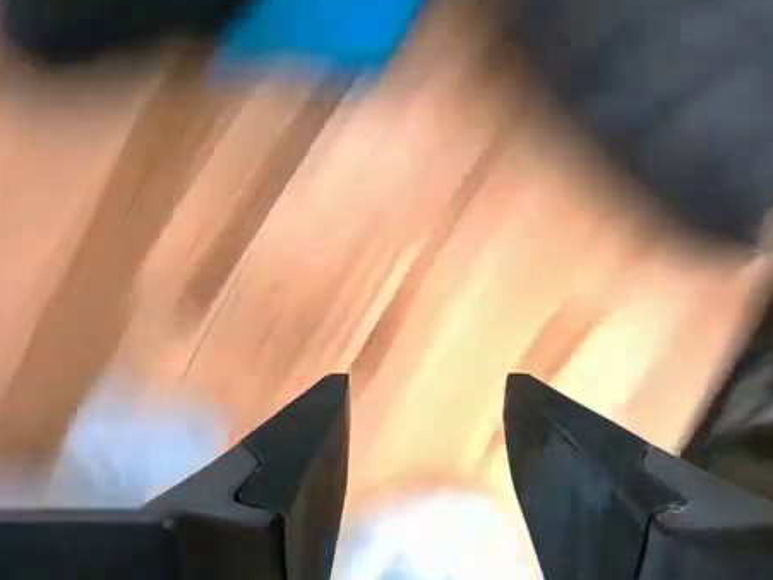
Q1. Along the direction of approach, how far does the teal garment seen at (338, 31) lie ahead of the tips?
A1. 25.6 centimeters.

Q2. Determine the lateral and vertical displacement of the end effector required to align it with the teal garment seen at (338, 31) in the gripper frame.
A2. 3.7 centimeters to the left, then 9.5 centimeters up.

